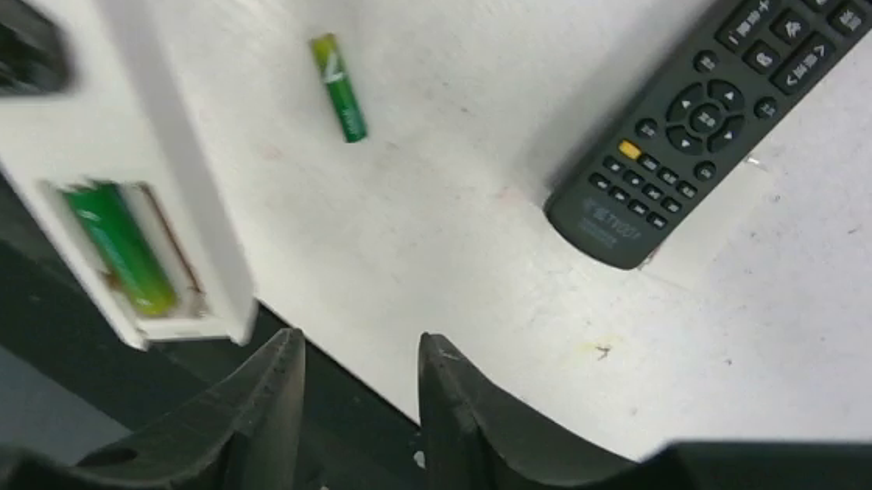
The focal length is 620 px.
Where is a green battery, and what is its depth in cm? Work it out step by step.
Location: (327, 53)
Endpoints: (321, 37), (359, 139)
Size in pixels = √((359 − 321)² + (139 − 37)²) = 109 px
Real size ≈ 4.2 cm
Depth = focal length × real size / size in pixels = 620 × 4.2 / 109 = 23.9 cm
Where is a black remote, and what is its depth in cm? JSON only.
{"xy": [794, 11], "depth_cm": 20.0}
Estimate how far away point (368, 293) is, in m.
0.30
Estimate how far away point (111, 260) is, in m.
0.14
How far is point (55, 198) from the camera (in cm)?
12.9
